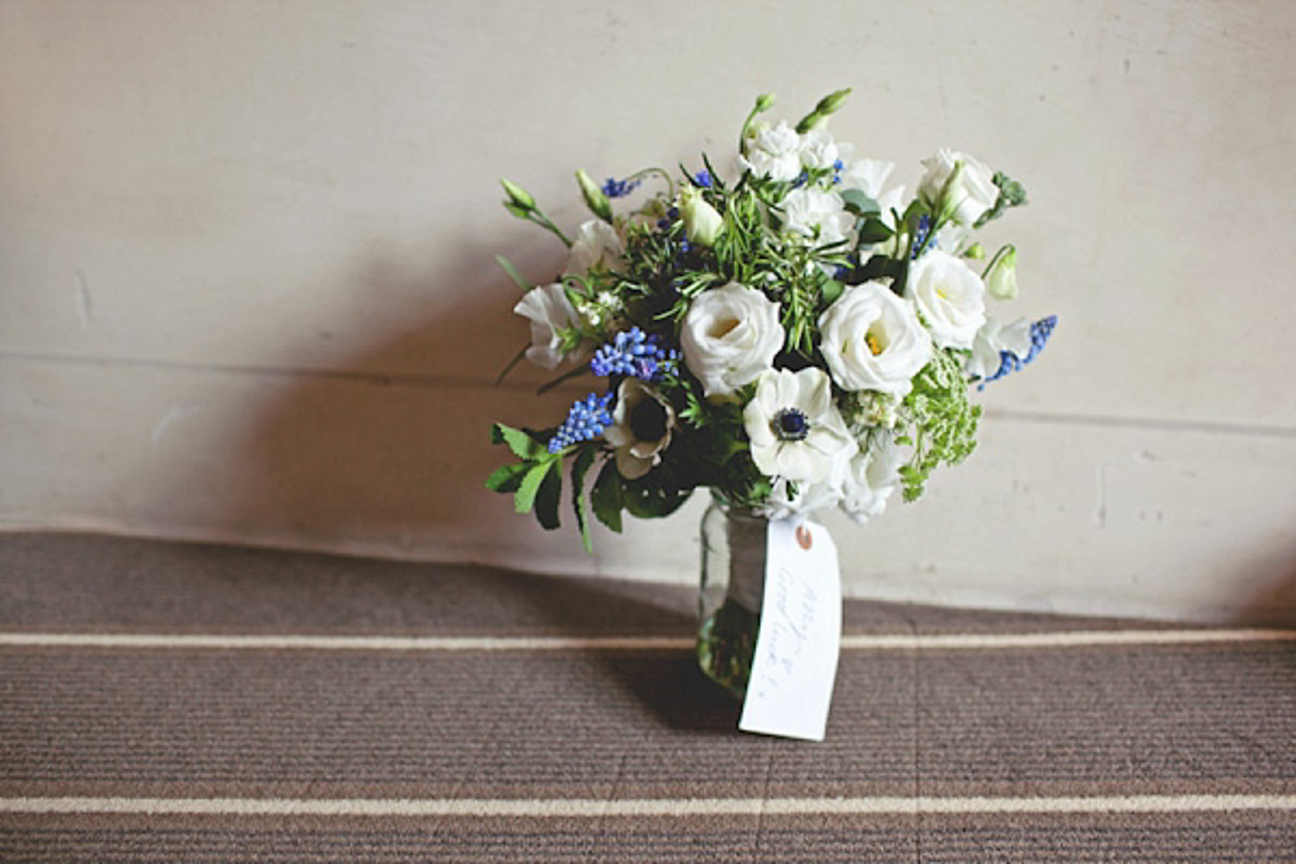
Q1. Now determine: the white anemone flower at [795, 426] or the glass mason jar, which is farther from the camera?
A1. glass mason jar

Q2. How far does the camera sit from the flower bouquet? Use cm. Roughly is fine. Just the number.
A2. 81

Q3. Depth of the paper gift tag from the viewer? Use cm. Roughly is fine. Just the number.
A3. 90

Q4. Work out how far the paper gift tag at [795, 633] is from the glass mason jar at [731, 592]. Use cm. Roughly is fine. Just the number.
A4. 6

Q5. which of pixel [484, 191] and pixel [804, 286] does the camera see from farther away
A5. pixel [484, 191]

